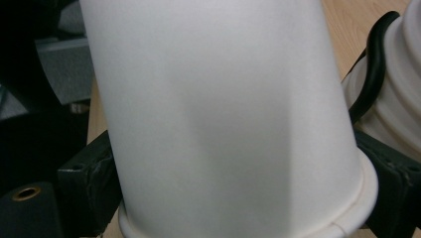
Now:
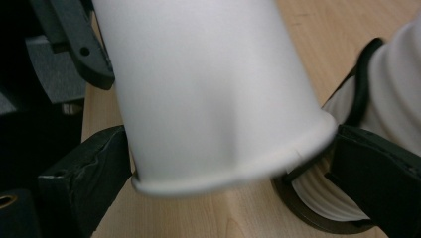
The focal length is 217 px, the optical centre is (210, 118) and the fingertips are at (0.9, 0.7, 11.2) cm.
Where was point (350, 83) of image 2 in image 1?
[361, 63]
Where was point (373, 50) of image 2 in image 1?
[388, 24]
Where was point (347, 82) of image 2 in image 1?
[358, 63]
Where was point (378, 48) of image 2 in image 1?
[393, 21]
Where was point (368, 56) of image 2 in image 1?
[383, 30]
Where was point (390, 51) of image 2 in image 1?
[407, 21]
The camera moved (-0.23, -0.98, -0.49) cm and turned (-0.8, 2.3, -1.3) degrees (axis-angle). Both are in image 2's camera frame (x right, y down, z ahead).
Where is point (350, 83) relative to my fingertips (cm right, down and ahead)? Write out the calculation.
Match in image 1: (361, 63)
Lens distortion: small
Without the rotation = (361, 63) rotated by (0.8, -2.3, 1.3) degrees = (350, 65)
Shift in y = 65 - 83 = -18 px
Pixels from centre = 65 - 118 = -53 px
Depth = (focal length × move down - pixels from centre × move ahead) / shift = (217 × (-0.98) - (-53) × (-0.49)) / (-18) = (-212.66 - 25.97) / (-18) = -238.63 / (-18) = 13.3 cm
Right of the camera = (x - centre x) × depth / focal length = (350 - 210) × 13.3 / 217 = 8.6 cm
Down from the camera = (y - centre y) × depth / focal length = (83 - 118) × 13.3 / 217 = -2.1 cm
Offset = (right, down, depth) - fingertips = (8.6, -2.1, 13.3) - (0.9, 0.7, 11.2) = (7.7, -2.8, 2.1) cm
Between the fingers? no
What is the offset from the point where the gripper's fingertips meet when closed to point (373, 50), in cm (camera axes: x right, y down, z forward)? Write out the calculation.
Match in image 1: (388, 24)
Lens distortion: small
Without the rotation = (388, 24) rotated by (0.8, -2.3, 1.3) degrees = (377, 27)
Shift in y = 27 - 50 = -23 px
Pixels from centre = 27 - 118 = -91 px
Depth = (focal length × move down - pixels from centre × move ahead) / shift = (217 × (-0.98) - (-91) × (-0.49)) / (-23) = (-212.66 - 44.59) / (-23) = -257.25 / (-23) = 11.2 cm
Right of the camera ≈ 8.6 cm
Down from the camera ≈ -3.6 cm
Offset = (right, down, depth) - fingertips = (8.6, -3.6, 11.2) - (0.9, 0.7, 11.2) = (7.7, -4.3, 0.0) cm
Between the fingers? no
